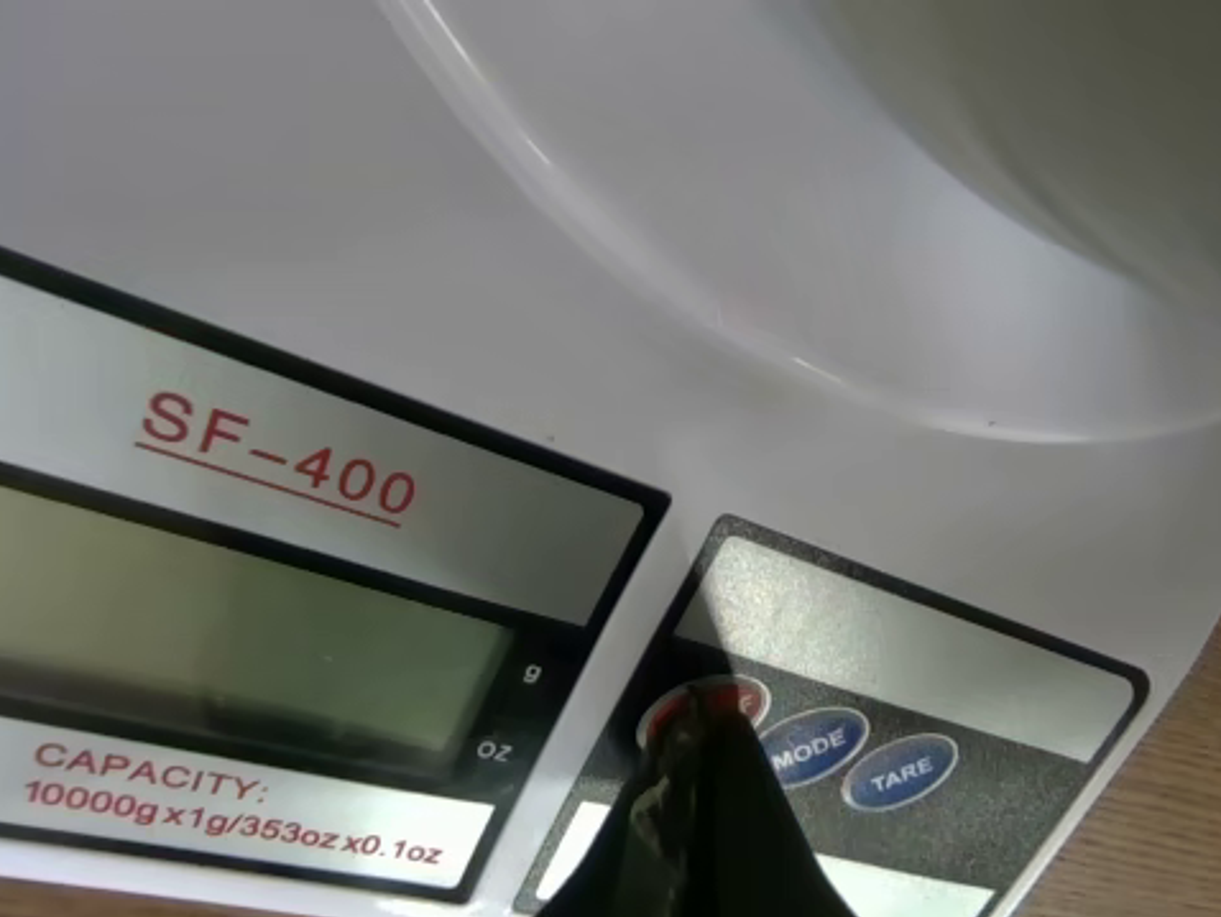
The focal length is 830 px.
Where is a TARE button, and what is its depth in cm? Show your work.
Location: (902, 770)
Opposite edges: (843, 796), (957, 750)
Span in the image = √((957 − 843)² + (796 − 750)²) = 123 px
Actual span ≈ 1.6 cm
Depth = focal length × actual span / span in the image = 830 × 1.6 / 123 = 10.8 cm
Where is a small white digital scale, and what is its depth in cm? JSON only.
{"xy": [364, 499], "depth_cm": 7.6}
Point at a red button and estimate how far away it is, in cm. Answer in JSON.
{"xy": [736, 693], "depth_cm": 9.5}
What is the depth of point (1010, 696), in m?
0.105
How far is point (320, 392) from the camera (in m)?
0.071
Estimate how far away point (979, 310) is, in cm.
7.1
